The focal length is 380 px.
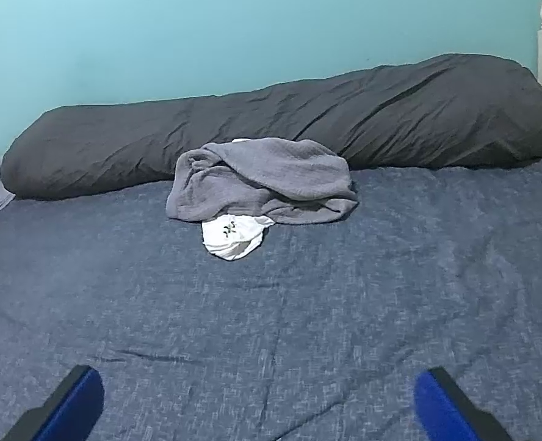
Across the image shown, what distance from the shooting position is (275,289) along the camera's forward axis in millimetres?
651

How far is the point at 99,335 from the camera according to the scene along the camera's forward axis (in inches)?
23.38

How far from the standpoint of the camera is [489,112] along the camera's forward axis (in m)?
0.817

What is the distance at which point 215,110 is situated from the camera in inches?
41.96

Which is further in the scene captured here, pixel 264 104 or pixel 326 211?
pixel 264 104

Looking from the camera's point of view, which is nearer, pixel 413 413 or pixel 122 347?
pixel 413 413

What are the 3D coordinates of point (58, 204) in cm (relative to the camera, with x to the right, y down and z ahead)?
(-67.6, -6.5, 106.5)

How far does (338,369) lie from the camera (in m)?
0.489

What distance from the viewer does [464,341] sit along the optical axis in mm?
484

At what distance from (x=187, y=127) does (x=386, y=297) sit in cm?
72.6

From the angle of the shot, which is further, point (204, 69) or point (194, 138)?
point (204, 69)

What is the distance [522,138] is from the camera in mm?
804

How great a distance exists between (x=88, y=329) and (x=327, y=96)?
0.831 metres

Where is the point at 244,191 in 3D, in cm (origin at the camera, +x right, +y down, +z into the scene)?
(-5.9, -6.5, 83.8)

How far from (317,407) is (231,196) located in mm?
512

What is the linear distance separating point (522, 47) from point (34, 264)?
1609mm

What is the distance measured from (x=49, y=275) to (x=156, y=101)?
0.684 meters

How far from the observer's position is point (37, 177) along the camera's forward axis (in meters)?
1.062

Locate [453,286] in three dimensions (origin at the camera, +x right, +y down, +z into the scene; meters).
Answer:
(0.316, 0.106, 0.585)

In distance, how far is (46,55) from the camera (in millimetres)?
1179

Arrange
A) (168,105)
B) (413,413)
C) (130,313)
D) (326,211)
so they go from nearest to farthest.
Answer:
(413,413) → (130,313) → (326,211) → (168,105)

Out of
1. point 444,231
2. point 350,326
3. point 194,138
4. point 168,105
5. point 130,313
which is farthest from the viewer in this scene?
point 168,105

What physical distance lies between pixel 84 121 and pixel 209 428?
1.080 m
